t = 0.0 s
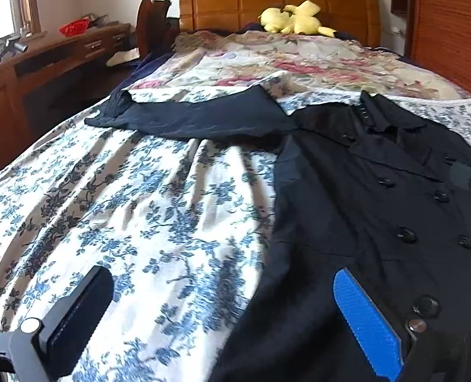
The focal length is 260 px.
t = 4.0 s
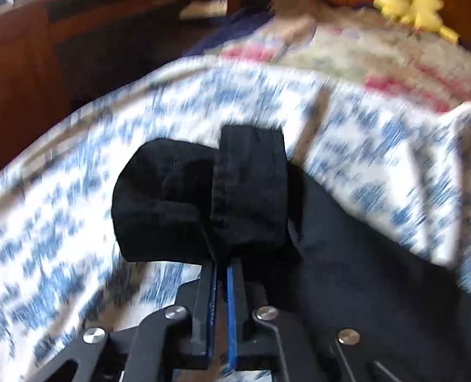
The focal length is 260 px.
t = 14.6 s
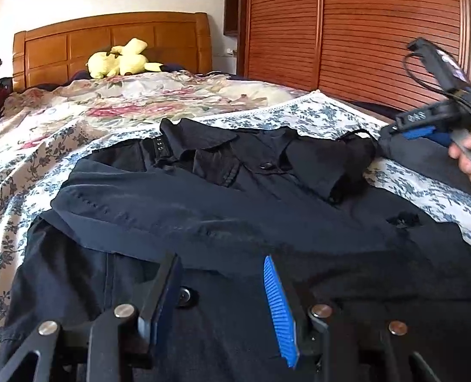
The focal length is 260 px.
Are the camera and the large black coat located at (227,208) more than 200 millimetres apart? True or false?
true

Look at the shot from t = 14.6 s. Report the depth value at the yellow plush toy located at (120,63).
1365 millimetres

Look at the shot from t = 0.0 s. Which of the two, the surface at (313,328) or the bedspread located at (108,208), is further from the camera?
the bedspread located at (108,208)

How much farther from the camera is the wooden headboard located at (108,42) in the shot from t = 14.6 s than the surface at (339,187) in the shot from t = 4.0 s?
1225 millimetres

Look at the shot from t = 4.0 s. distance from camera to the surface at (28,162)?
210 millimetres

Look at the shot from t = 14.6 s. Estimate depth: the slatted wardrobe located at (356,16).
815 millimetres

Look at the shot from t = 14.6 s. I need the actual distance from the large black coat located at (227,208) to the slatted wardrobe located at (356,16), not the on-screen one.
1030 millimetres

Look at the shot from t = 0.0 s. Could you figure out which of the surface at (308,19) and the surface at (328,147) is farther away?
the surface at (308,19)

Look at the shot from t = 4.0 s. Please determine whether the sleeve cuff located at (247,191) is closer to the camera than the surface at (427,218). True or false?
true

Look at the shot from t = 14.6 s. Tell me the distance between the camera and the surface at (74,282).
183 millimetres

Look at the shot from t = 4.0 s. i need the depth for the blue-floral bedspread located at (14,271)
121 millimetres

